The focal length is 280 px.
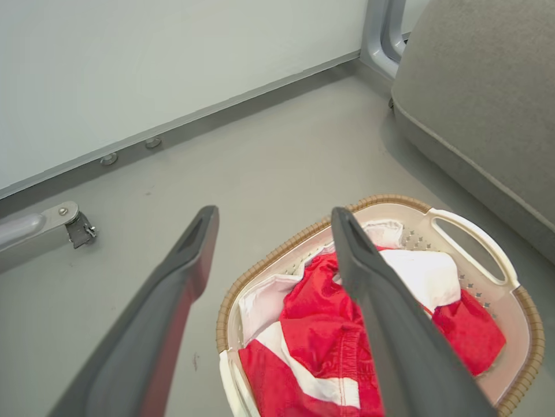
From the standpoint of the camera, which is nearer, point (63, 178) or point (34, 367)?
point (34, 367)

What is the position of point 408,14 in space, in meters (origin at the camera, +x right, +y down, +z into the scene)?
(0.337, -0.499, 0.736)

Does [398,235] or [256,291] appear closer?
[256,291]

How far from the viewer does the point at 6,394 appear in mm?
397

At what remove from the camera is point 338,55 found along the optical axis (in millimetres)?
719

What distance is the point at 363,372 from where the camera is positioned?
0.905 ft

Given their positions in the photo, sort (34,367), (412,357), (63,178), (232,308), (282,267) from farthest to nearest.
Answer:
(63,178) → (34,367) → (282,267) → (232,308) → (412,357)

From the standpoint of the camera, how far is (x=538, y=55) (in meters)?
0.319

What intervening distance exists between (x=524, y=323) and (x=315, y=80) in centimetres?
73.4

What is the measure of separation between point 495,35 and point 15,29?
0.668 meters

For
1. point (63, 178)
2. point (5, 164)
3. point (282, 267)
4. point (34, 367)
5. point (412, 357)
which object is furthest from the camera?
point (63, 178)

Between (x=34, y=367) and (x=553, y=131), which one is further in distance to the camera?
(x=34, y=367)

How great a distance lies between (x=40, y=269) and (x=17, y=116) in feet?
0.960

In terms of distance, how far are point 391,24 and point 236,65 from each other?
41.0 cm

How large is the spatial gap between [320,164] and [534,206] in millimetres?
371

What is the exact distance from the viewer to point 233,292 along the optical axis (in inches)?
12.49

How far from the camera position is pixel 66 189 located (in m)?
0.637

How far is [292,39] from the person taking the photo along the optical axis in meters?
0.631

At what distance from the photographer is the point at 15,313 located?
0.476 meters

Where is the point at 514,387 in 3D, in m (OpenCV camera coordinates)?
(0.209, 0.157, 0.235)

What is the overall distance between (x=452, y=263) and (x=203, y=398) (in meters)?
0.395

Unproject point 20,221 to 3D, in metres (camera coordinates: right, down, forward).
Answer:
(-0.468, 0.023, 0.478)

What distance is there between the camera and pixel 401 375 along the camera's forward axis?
0.061 meters
